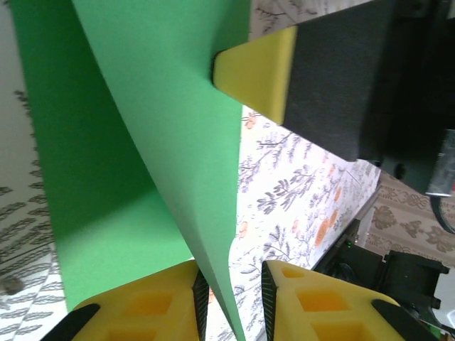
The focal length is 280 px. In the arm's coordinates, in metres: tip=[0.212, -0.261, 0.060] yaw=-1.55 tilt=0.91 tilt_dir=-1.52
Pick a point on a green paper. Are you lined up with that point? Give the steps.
Green paper: pixel (117, 234)
Where the gripper would land, going straight down: (147, 223)
Gap right in the image ≈ -0.014 m
Gap up in the image ≈ 0.002 m
Image right, in the arm's axes = (cos(yaw), sin(yaw)) = (cos(-1.55), sin(-1.55)) = (0.021, -1.000)
Image up, in the arm's axes = (-sin(yaw), cos(yaw)) = (1.000, 0.021)
Move = gap right · image right + gap up · image up = -0.014 · (0.021, -1.000) + 0.002 · (1.000, 0.021) = (0.002, 0.014) m
Goal = tip + move = (0.212, -0.261) + (0.002, 0.014) = (0.214, -0.247) m
Length of the move = √(0.002² + 0.014²) = 0.014 m
Lined up (within 0.02 m)? 0.014 < 0.02, so yes
